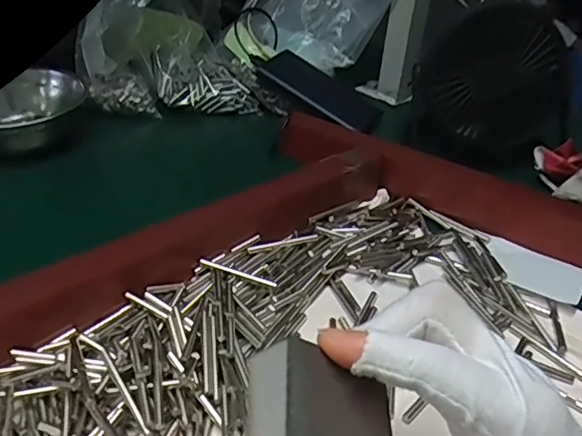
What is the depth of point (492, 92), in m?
0.489
